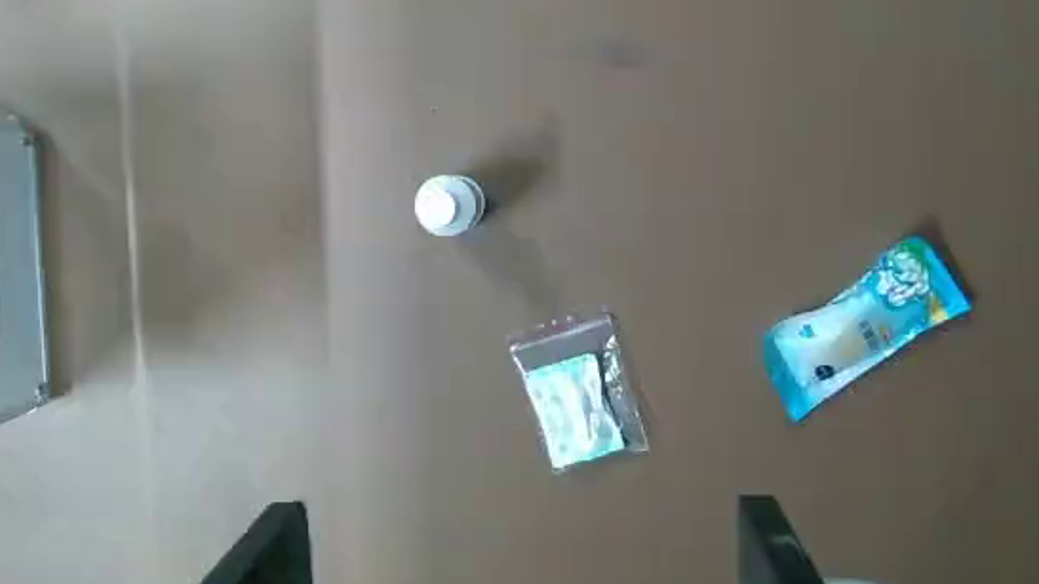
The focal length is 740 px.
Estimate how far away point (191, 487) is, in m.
0.64
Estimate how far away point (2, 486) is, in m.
0.65
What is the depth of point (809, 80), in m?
0.60
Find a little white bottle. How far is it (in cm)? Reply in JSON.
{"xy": [448, 208], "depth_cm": 52.2}
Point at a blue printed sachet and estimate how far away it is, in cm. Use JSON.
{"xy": [862, 326], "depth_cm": 60.5}
